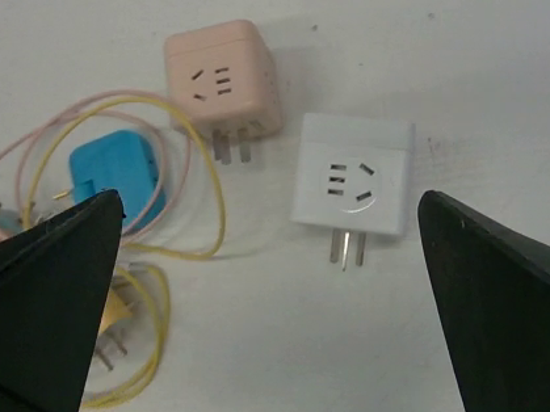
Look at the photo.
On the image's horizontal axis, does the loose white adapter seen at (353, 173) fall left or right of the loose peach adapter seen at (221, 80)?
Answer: Right
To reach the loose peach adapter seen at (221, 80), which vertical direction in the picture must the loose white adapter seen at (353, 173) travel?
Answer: Up
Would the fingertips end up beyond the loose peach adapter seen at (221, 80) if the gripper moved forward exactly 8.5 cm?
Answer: No
